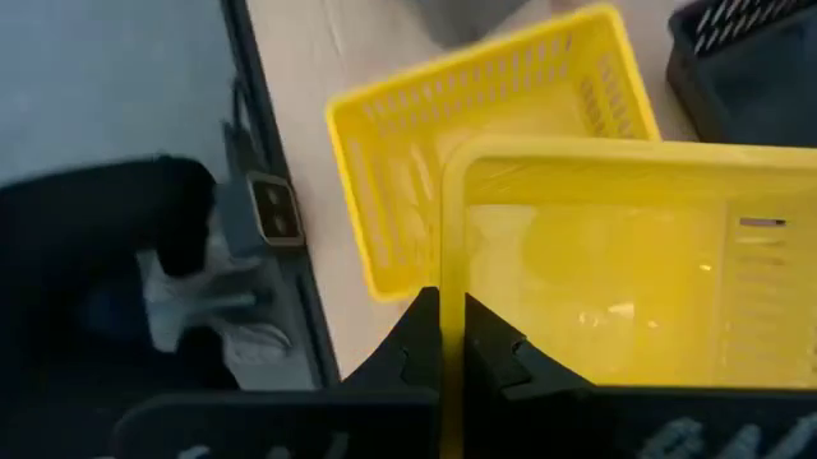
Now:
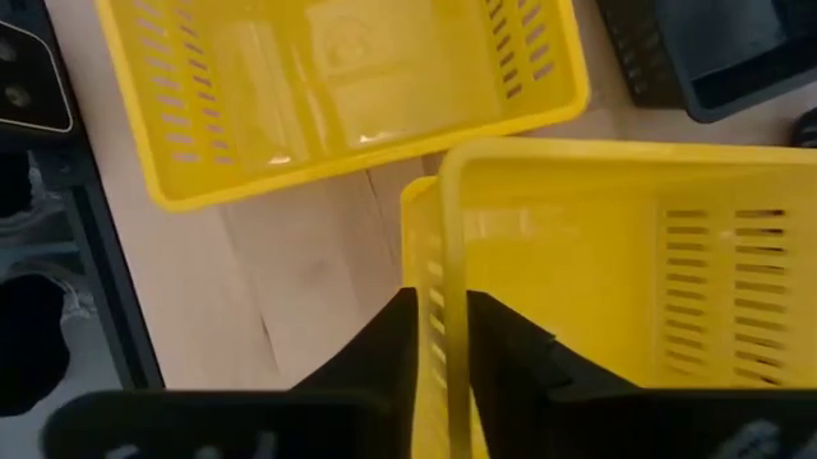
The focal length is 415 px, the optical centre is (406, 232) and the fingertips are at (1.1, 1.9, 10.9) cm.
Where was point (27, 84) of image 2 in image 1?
[284, 215]
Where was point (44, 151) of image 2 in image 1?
[284, 259]
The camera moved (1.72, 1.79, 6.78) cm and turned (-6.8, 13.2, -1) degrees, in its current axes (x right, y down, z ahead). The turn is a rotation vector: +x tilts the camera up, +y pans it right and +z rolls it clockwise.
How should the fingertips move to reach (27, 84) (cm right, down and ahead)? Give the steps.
In image 1: (284, 215)
Lens distortion: small
Without the rotation = (284, 215) rotated by (6.8, -13.2, 1) degrees = (169, 157)
Parallax in x = 169 - 27 = 142 px
Pixels from centre = 169 - 406 = -237 px
Depth = (focal length * move right - pixels from centre * move ahead) / parallax = (415 * 1.72 - (-237) * 6.78) / 142 = (713.8 - (-1606.86)) / 142 = 2320.66 / 142 = 16.3 cm
Right of the camera ≈ -15.1 cm
Down from the camera ≈ -5.9 cm
From the fingertips = (right, down, depth) - fingertips = (-15.1, -5.9, 16.3) - (1.1, 1.9, 10.9) = (-16.2, -7.8, 5.4) cm
Would the fingertips close on that exact spot? no
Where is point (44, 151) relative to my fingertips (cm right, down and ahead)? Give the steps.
In image 1: (284, 259)
Lens distortion: small
Without the rotation = (284, 259) rotated by (6.8, -13.2, 1) degrees = (170, 206)
Parallax in x = 170 - 44 = 126 px
Pixels from centre = 170 - 406 = -236 px
Depth = (focal length * move right - pixels from centre * move ahead) / parallax = (415 * 1.72 - (-236) * 6.78) / 126 = (713.8 - (-1600.08)) / 126 = 2313.88 / 126 = 18.4 cm
Right of the camera ≈ -16.3 cm
Down from the camera ≈ -3.6 cm
From the fingertips = (right, down, depth) - fingertips = (-16.3, -3.6, 18.4) - (1.1, 1.9, 10.9) = (-17.4, -5.5, 7.5) cm
Would the fingertips close on that exact spot? no
